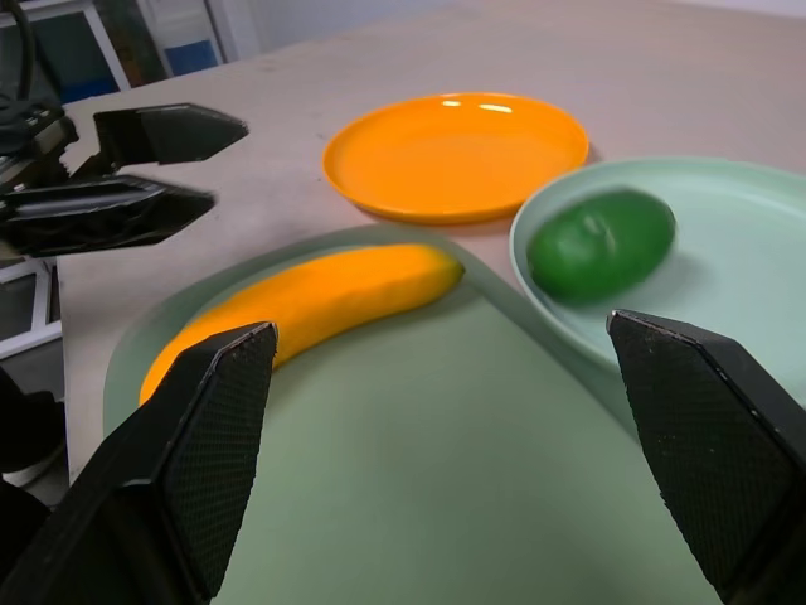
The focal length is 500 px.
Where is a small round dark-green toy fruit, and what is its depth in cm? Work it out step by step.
Position in the image: (601, 243)
Edge pixels: (534, 278), (673, 214)
Span in the image = √((673 − 534)² + (278 − 214)²) = 153 px
Actual span ≈ 7.3 cm
Depth = focal length × actual span ÷ span in the image = 500 × 7.3 ÷ 153 = 23.9 cm
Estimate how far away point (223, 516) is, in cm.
7.3
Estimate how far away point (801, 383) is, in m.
0.195
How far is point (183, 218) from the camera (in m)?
0.206
